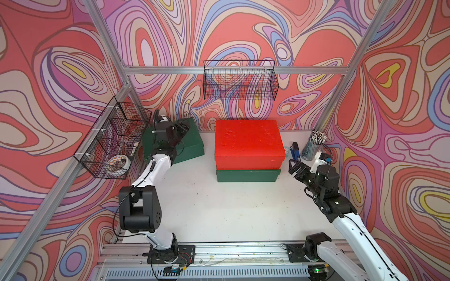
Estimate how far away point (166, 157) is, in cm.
61.7
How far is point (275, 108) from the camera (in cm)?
112.8
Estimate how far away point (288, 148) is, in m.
1.112
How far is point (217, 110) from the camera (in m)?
1.136
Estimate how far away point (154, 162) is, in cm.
57.2
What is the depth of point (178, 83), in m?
0.992
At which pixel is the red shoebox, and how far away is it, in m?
(238, 145), 0.869 m
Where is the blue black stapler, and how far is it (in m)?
(294, 150), 1.076 m
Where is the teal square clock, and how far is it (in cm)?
(287, 152), 107.9 cm
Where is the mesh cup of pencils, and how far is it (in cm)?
(311, 150), 100.4 cm
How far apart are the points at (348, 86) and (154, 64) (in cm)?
105.8
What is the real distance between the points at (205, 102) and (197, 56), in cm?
27.9
